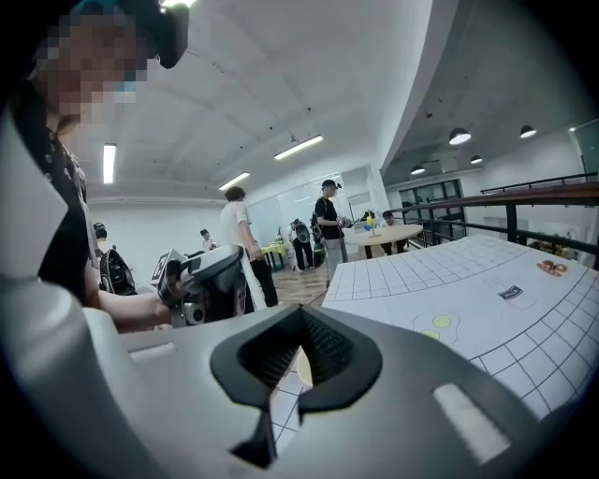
From this vantage point, how far off is the spot at (290, 220)?
(A) 1.02 m (B) 9.39 m (C) 4.47 m (D) 2.13 m
Answer:
(C)
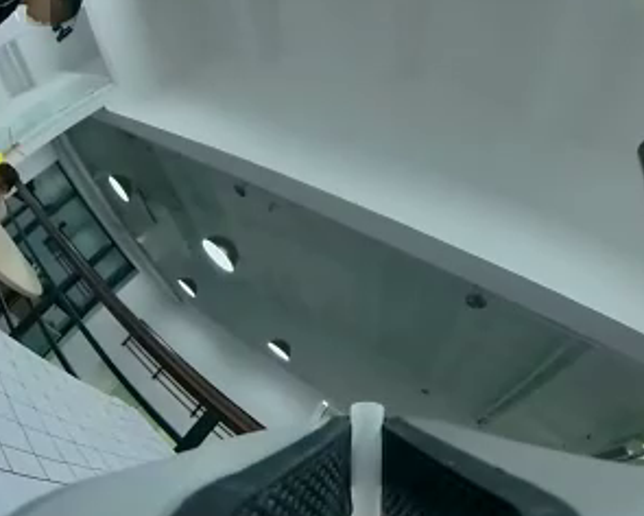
From this vantage point, how far off is the spot at (337, 1)?
(A) 0.51 m (B) 1.12 m (C) 5.39 m (D) 2.46 m
Answer:
(D)
